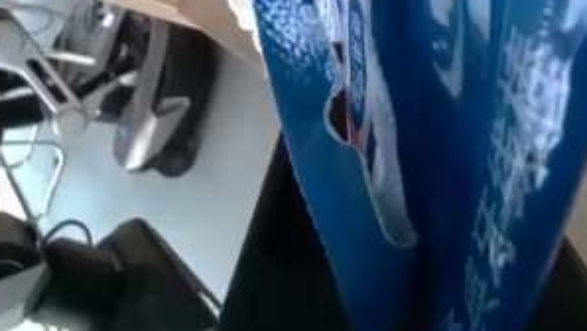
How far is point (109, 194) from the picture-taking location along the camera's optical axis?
2590 mm

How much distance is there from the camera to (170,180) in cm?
224.2

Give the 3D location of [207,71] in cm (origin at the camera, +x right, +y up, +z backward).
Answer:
(-27.5, 30.9, -209.2)

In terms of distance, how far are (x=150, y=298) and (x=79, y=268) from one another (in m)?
0.074

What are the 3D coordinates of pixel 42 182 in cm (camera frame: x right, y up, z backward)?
(-118.7, -7.2, -312.5)

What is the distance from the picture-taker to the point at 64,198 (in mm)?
2930

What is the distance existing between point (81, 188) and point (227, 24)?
222.8cm

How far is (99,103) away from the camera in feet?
6.903

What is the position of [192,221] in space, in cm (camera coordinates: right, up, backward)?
(-31.9, -17.4, -209.5)

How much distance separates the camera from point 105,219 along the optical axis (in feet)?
8.458

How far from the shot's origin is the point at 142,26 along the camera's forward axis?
83.84 inches

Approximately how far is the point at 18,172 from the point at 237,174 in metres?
1.880

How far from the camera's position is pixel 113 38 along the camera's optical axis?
225.2 centimetres

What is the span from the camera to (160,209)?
2.259 m

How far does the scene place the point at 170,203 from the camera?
7.273 ft
